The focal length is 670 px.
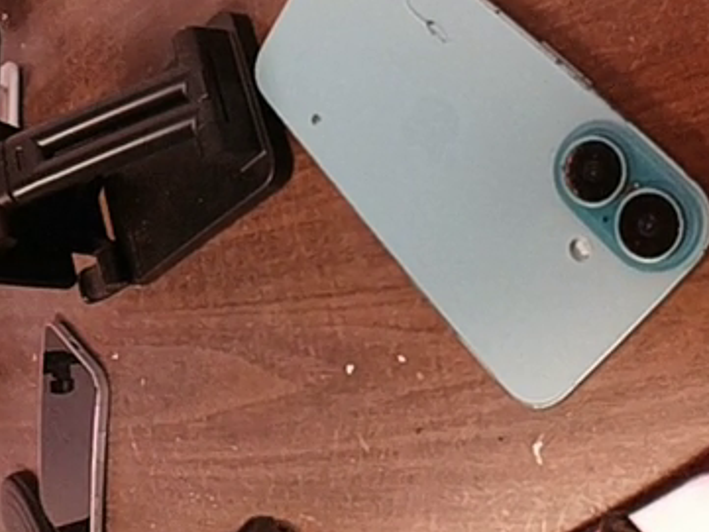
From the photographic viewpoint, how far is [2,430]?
0.477 metres

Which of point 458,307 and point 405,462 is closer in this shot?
point 458,307

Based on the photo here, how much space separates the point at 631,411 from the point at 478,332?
44 mm

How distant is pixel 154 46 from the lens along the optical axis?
0.892 ft

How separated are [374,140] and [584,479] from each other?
0.109 m

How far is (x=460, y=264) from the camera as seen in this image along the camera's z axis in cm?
17.0

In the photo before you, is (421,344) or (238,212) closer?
(421,344)

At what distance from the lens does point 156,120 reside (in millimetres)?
208

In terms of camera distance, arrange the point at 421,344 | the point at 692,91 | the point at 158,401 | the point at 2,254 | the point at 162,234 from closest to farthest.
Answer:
the point at 692,91, the point at 421,344, the point at 2,254, the point at 162,234, the point at 158,401

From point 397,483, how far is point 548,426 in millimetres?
58

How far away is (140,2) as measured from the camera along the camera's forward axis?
0.279 metres

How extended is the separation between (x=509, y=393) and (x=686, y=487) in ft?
0.176

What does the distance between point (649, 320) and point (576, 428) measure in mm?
35

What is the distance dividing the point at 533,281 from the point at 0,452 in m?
0.499

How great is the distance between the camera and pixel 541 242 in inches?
6.06

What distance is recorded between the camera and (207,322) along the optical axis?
10.20 inches

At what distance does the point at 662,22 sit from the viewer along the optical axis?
0.436 feet

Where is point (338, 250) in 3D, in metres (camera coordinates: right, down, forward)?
(-0.005, -0.005, 0.207)

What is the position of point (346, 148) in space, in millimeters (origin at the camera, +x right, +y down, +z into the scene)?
(-2, -34, 192)

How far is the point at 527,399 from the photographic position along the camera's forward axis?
0.160m

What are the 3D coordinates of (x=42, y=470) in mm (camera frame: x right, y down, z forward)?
(-205, 136, 393)

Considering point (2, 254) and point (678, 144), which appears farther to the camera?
point (2, 254)

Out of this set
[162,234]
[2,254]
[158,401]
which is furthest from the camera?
[158,401]
